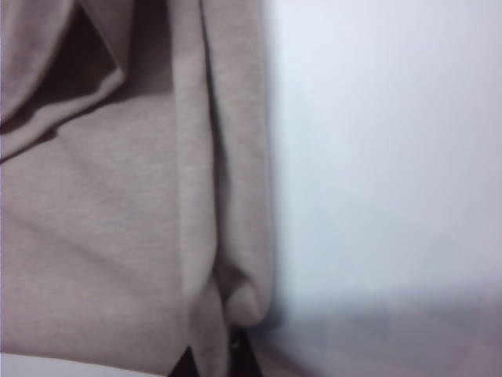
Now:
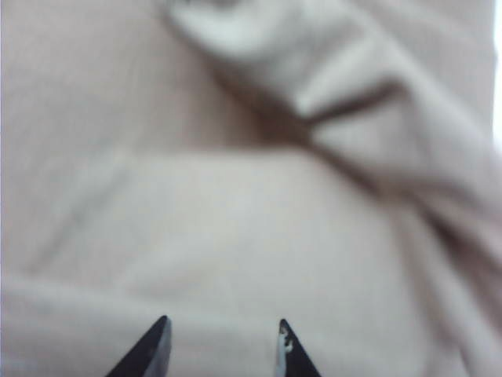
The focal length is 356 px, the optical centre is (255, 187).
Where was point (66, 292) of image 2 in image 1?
out of view
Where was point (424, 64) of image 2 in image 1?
out of view
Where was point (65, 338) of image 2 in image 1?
out of view
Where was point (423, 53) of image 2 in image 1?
out of view
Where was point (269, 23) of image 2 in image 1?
out of view
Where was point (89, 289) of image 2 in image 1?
out of view
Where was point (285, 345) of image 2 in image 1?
on the gripper
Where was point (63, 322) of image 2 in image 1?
out of view
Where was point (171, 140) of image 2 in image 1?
out of view
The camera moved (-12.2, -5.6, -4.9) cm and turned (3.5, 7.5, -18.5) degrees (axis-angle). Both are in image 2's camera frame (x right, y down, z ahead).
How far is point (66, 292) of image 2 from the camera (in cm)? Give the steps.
In image 1: out of view, so can't triangulate
Estimated depth ≈ 21.5 cm
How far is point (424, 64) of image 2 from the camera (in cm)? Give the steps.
In image 1: out of view, so can't triangulate
Estimated depth ≈ 16.3 cm
